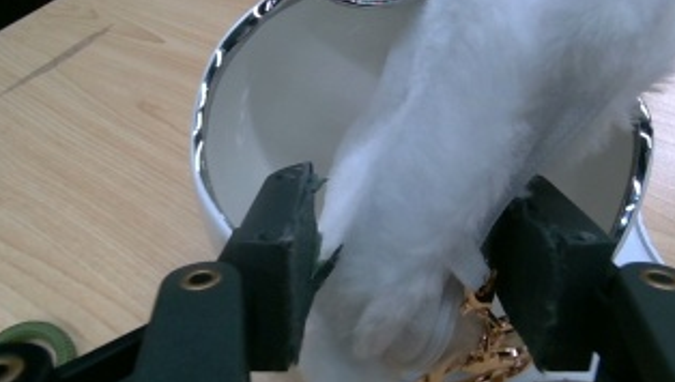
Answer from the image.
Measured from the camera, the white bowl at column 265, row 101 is 6 inches away.
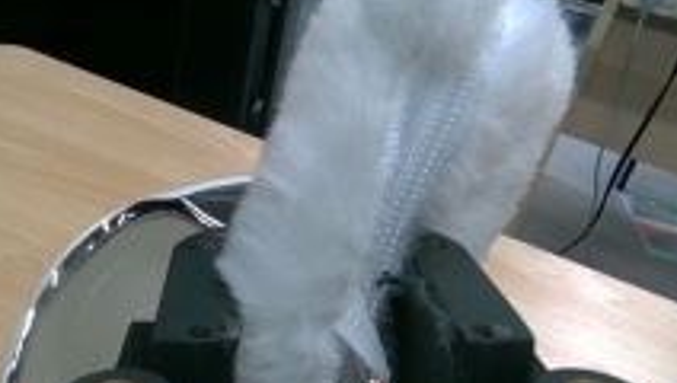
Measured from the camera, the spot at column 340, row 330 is 3 inches away.
